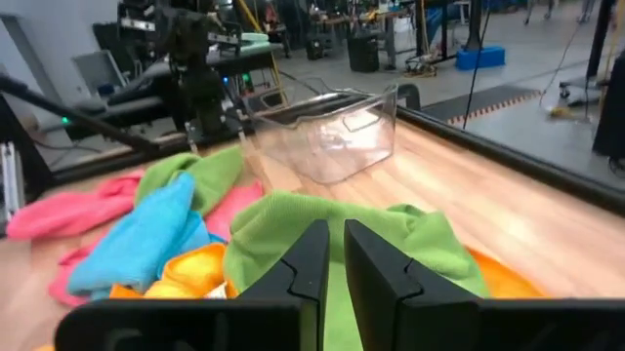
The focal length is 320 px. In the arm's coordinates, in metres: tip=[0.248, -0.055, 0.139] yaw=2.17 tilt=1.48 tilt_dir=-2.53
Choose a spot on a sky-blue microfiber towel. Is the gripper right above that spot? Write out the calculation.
Sky-blue microfiber towel: at (122, 262)
Where the gripper would land: below the image
Error right in the image ≈ -0.213 m
Error up in the image ≈ 0.146 m
Image right, in the arm's axes = (cos(yaw), sin(yaw)) = (cos(2.17), sin(2.17)) = (-0.564, 0.826)
Image up, in the arm's axes = (-sin(yaw), cos(yaw)) = (-0.826, -0.564)
Move = error right * image right + error up * image up = -0.213 * (-0.564, 0.826) + 0.146 * (-0.826, -0.564) = (0.000, -0.258) m
Target = tip + move = (0.248, -0.055) + (0.000, -0.258) = (0.248, -0.313) m
Length of the move = sqrt(0.000^2 + (-0.258)^2) = 0.258 m
Lined up (within 0.02 m)? 0.258 >= 0.02, so no
